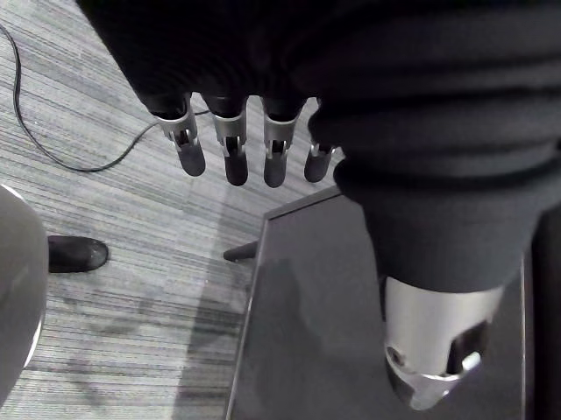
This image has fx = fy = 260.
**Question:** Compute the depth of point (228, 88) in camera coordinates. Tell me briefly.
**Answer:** Looking through the camera, point (228, 88) is about 8.2 centimeters away.

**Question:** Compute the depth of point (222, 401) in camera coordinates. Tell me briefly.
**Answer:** Looking through the camera, point (222, 401) is about 62.3 centimeters away.

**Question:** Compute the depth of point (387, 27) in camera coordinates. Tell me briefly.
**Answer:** Looking through the camera, point (387, 27) is about 4.2 centimeters away.

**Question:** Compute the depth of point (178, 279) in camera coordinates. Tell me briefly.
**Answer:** Looking through the camera, point (178, 279) is about 60.2 centimeters away.

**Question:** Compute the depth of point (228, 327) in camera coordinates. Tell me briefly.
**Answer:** Looking through the camera, point (228, 327) is about 65.0 centimeters away.

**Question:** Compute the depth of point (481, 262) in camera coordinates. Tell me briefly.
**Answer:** Looking through the camera, point (481, 262) is about 5.9 centimeters away.

